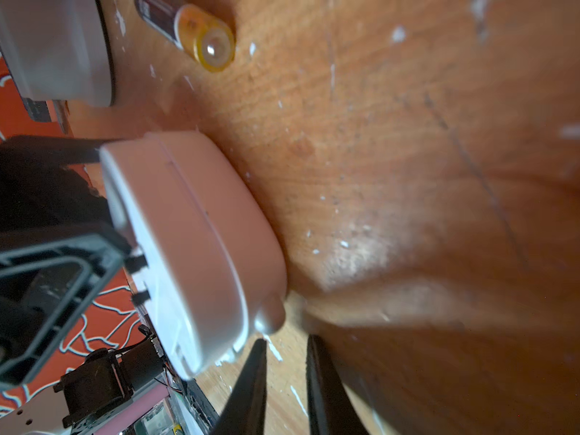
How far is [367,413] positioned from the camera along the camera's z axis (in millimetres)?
87

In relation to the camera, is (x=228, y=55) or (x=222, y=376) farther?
(x=222, y=376)

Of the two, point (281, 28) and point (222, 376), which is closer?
point (281, 28)

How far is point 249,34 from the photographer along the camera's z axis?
0.073 metres

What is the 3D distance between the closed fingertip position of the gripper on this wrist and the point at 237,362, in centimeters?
9.9

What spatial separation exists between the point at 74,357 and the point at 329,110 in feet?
2.887

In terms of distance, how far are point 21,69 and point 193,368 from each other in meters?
0.209

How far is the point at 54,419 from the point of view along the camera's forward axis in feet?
1.084

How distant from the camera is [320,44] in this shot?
0.058 metres

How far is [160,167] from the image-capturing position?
84mm

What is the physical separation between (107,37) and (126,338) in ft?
2.523

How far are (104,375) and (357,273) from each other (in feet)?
1.602

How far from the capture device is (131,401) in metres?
0.405

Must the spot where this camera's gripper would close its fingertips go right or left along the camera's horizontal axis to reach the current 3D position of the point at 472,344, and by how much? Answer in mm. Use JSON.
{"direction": "right", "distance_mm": 40}

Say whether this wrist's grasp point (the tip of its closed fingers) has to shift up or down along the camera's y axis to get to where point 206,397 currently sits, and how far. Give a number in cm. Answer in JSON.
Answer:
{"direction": "down", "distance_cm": 15.7}

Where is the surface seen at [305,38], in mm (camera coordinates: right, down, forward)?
(4, -42, 60)

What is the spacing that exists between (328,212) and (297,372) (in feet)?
0.268

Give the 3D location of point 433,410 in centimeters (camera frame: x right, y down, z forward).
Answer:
(3.9, 4.8, 6.7)

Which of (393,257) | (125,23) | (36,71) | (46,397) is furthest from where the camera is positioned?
(46,397)

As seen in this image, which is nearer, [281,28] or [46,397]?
[281,28]

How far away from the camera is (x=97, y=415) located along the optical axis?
1.181 ft

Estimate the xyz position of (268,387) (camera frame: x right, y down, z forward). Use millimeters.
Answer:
(-13, 94, 146)

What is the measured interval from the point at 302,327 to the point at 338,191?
0.059m

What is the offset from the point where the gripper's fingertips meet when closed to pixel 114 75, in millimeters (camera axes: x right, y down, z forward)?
(-136, -151, 89)

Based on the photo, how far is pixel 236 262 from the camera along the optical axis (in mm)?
80

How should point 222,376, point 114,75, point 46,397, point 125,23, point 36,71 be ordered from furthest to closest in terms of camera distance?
point 46,397
point 222,376
point 114,75
point 36,71
point 125,23

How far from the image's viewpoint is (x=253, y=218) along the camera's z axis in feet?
0.292
